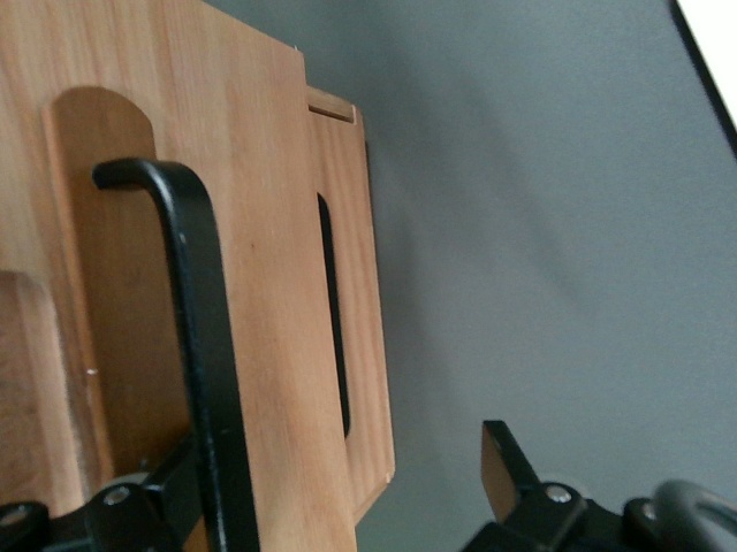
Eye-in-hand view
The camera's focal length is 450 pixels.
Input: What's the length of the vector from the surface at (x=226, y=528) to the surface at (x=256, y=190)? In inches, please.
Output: Approx. 4.8 inches.
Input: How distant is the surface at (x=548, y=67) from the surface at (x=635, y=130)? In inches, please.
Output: Approx. 2.9 inches.
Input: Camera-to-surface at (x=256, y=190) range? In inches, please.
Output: Approx. 7.1 inches.
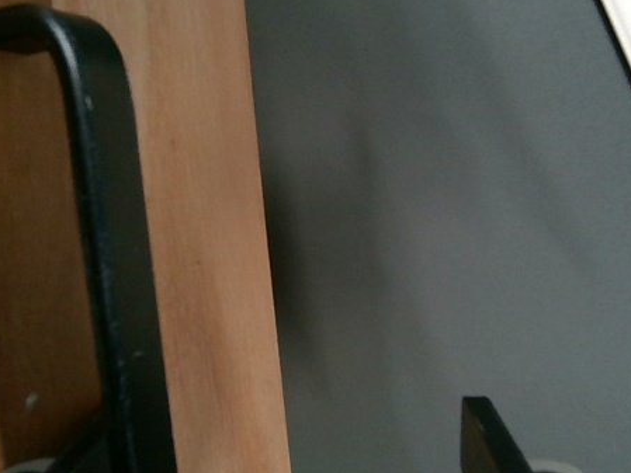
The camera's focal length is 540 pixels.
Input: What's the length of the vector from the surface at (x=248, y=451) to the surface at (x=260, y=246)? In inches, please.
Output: Approx. 2.9 inches.
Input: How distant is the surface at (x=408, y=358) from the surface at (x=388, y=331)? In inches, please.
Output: Approx. 0.9 inches.
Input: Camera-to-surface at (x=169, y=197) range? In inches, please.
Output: Approx. 6.7 inches.
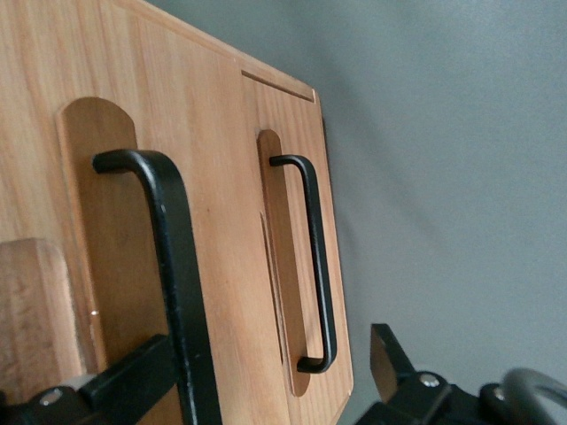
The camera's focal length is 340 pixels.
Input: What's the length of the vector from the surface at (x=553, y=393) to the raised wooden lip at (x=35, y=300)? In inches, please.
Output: Approx. 6.2 inches.
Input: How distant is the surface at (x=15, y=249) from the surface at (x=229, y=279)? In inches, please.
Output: Approx. 4.0 inches.
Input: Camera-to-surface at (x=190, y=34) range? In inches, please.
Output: Approx. 7.2 inches.
